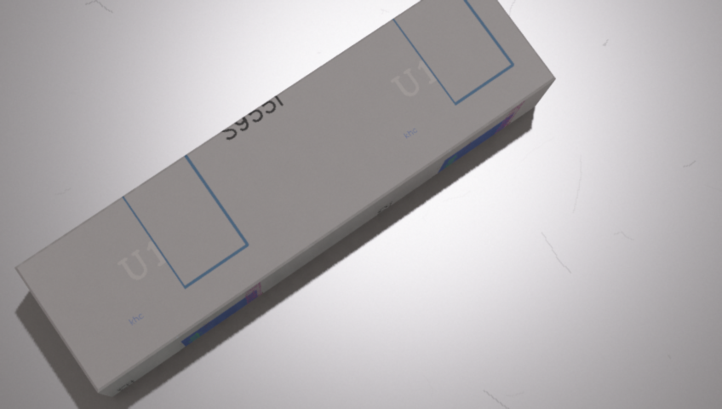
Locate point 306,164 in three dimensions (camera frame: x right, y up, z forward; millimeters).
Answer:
(-18, 13, 418)

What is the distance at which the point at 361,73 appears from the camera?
1.396 feet

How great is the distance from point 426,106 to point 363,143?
0.083 ft

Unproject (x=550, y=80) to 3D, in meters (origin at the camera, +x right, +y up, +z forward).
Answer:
(0.065, 0.043, 0.430)

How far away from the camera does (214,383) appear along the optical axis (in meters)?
0.44

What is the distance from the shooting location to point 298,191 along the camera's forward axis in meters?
0.42

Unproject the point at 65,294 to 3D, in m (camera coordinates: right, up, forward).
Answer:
(-0.096, -0.029, 0.405)

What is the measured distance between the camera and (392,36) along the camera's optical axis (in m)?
0.43

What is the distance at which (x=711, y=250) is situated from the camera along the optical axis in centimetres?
45.9

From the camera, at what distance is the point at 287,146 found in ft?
1.38

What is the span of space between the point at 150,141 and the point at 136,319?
7.7cm

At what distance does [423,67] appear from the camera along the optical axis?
42.7cm

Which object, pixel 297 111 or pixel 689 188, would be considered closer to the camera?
pixel 297 111

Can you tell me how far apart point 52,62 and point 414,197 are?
0.463 ft

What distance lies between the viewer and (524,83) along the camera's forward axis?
42.9 centimetres

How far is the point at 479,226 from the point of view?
1.494ft

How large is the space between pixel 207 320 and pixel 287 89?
8.2 cm

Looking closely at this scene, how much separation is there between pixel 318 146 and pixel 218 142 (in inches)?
1.31

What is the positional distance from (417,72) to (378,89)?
0.58 inches

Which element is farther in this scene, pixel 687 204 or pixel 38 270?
pixel 687 204
